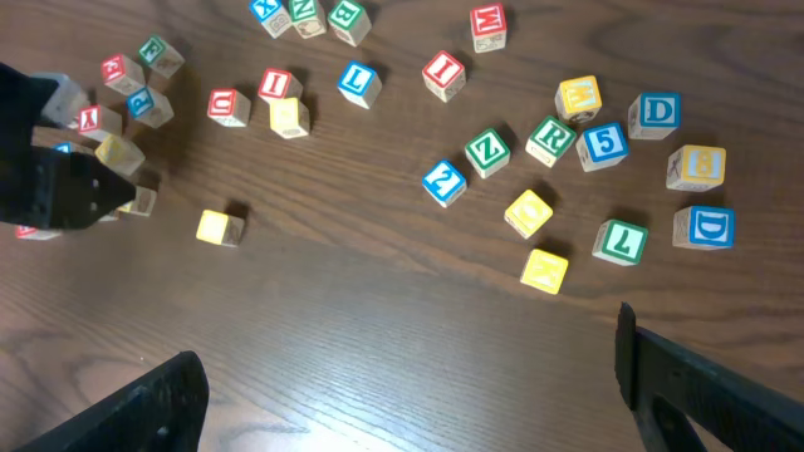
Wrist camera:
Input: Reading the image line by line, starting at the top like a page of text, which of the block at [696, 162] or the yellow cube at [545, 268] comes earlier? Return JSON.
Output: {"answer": "the block"}
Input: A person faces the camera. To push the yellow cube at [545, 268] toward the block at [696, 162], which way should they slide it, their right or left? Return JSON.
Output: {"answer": "left"}
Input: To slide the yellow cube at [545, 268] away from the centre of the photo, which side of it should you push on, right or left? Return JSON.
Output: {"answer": "left"}
